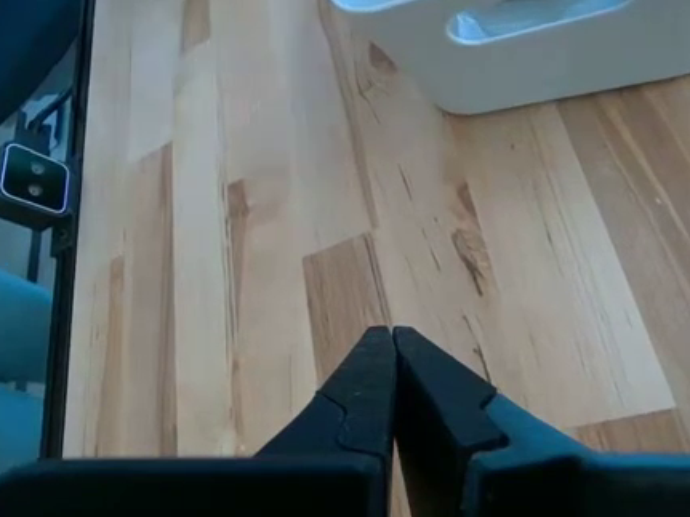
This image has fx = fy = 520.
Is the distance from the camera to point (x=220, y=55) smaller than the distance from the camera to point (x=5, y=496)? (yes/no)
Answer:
no
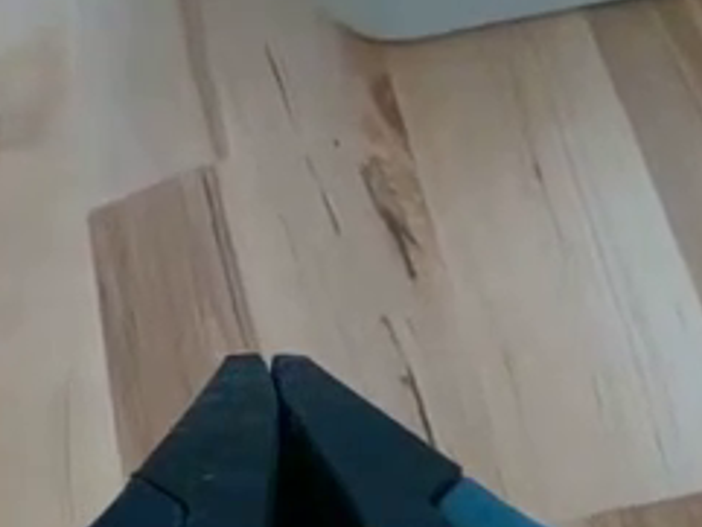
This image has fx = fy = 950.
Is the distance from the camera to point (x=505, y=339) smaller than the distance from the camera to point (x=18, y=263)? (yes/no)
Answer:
yes
